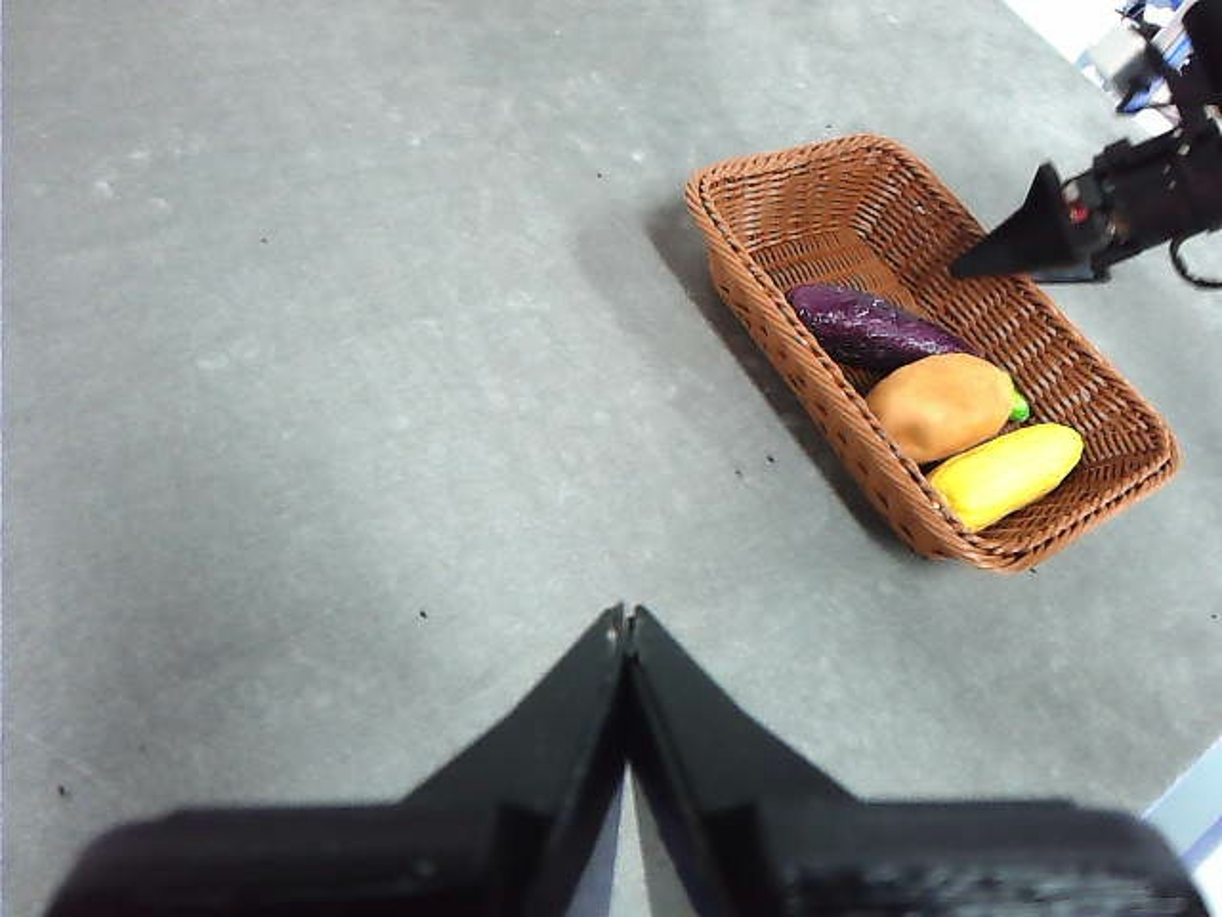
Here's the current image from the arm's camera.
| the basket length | 291 millimetres |
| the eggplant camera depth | 515 millimetres |
